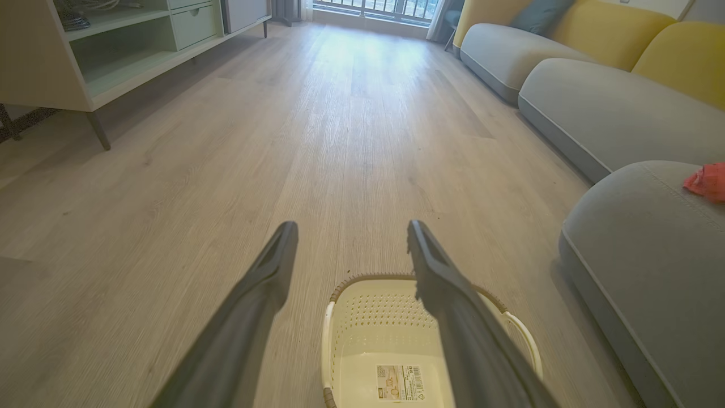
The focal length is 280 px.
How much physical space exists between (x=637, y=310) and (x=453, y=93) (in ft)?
5.381

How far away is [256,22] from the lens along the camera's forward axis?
6.460 ft

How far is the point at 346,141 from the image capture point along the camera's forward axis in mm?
1155

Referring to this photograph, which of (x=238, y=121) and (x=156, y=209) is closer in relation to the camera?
(x=156, y=209)

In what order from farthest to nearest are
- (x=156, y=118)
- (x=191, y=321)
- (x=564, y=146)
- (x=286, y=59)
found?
1. (x=286, y=59)
2. (x=564, y=146)
3. (x=156, y=118)
4. (x=191, y=321)

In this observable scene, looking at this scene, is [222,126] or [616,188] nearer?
[616,188]

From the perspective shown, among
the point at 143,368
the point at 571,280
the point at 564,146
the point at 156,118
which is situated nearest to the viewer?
the point at 143,368

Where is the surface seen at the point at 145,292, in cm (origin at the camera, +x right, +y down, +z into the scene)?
(-44.4, 20.3, 56.4)

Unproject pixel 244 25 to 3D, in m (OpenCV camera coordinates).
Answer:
(-0.729, -1.087, 1.743)

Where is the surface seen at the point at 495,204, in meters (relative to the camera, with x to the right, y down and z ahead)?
(0.471, 0.034, 0.946)

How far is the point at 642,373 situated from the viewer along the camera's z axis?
0.462 metres

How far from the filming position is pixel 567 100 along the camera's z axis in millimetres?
1264

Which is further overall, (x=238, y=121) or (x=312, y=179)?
(x=238, y=121)

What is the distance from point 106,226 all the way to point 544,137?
185.9 centimetres

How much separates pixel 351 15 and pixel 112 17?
118.83 inches

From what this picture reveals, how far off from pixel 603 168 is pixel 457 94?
3.347 ft

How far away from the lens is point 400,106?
5.068ft

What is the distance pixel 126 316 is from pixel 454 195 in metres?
0.927

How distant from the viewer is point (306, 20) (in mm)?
3294

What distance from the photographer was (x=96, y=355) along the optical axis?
464 millimetres

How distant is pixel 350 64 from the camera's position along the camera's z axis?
2068 millimetres

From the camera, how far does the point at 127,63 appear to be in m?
1.010

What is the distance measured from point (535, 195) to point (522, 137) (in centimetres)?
54.2
